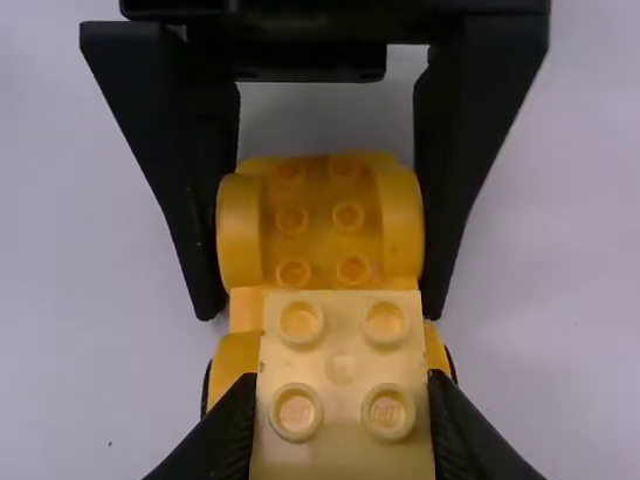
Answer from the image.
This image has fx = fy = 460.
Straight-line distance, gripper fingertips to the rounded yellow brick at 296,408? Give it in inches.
0.6
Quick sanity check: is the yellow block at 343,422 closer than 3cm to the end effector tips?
yes
